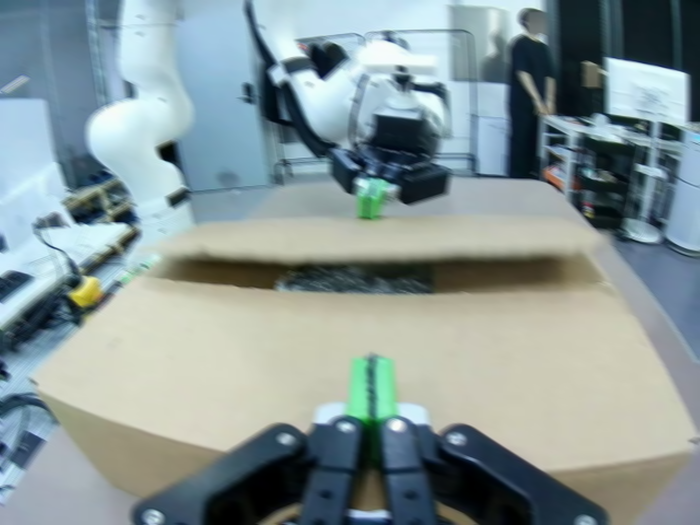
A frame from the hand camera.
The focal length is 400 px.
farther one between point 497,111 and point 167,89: point 497,111
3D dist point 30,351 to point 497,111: 156.3 in
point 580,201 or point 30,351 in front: point 30,351
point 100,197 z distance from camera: 104.6 in
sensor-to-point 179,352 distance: 7.8 in
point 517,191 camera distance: 27.3 in
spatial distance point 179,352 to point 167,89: 24.3 in
